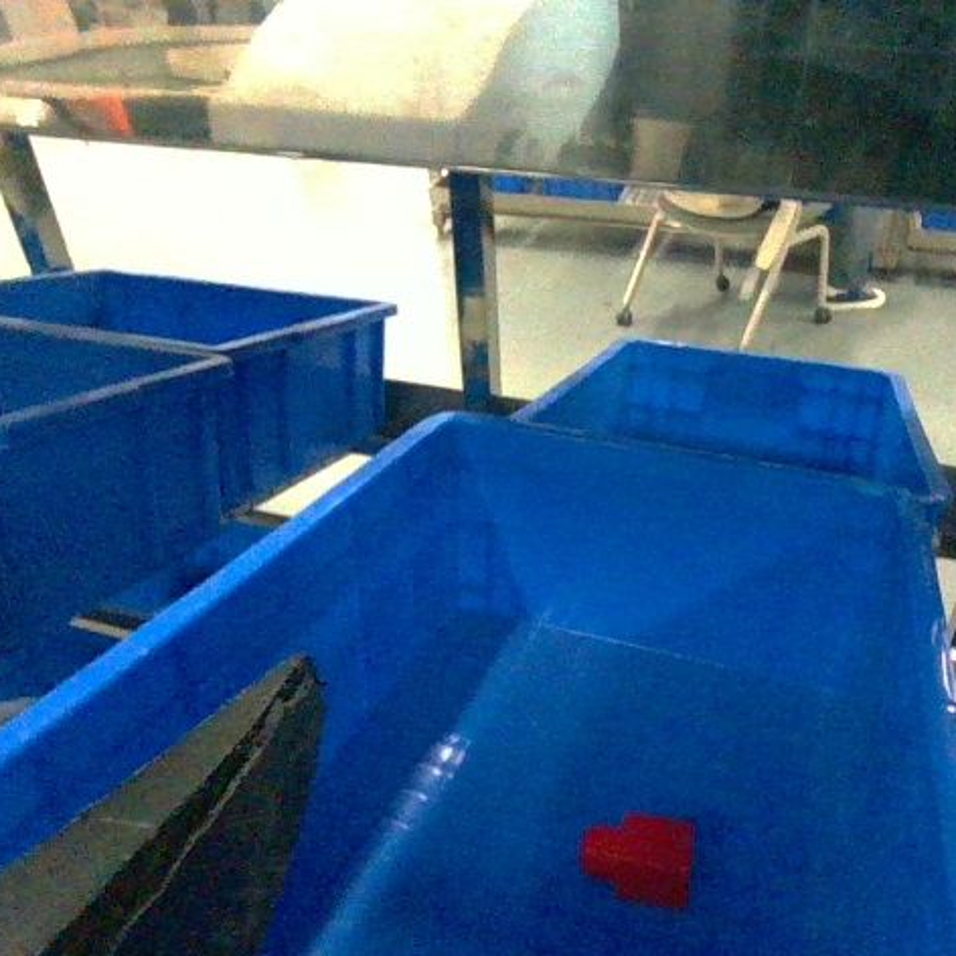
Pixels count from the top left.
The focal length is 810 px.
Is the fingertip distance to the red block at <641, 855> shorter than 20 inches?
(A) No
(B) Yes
B
